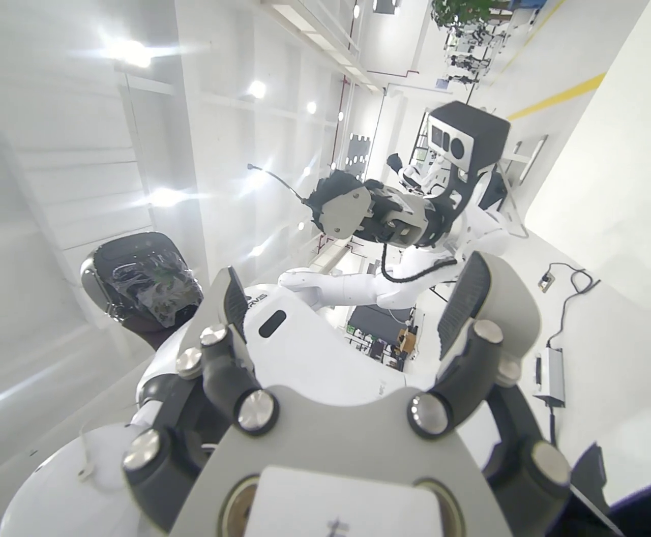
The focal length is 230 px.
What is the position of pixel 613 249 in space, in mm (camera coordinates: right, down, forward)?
(416, -2, 351)

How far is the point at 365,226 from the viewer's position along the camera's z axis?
0.219 m

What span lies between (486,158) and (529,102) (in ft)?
13.087

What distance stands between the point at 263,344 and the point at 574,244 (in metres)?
0.604

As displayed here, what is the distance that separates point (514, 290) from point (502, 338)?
0.062ft

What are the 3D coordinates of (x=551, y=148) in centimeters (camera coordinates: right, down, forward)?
(185.5, -92.3, 204.4)

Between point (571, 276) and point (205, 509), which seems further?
point (571, 276)

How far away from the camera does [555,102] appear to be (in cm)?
225.3

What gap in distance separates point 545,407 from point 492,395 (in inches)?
67.04

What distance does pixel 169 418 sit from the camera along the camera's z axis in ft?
0.219

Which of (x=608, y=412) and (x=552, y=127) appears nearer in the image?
(x=608, y=412)

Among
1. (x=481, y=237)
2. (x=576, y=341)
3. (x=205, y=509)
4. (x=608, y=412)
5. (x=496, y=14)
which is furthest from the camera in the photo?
(x=496, y=14)

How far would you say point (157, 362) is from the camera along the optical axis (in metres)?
0.379

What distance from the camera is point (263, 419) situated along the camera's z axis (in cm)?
5.4

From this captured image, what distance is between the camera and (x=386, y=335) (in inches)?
184.20

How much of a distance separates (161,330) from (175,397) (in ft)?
1.755

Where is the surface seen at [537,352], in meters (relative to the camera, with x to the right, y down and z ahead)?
(1.119, 0.586, 1.317)

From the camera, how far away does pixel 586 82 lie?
1.853 meters

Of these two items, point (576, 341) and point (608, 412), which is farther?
point (576, 341)

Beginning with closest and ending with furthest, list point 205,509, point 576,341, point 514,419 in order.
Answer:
point 205,509
point 514,419
point 576,341

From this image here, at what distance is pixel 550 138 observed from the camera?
212.6 cm

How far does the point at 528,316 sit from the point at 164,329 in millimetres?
608

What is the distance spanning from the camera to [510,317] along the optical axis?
0.078 m
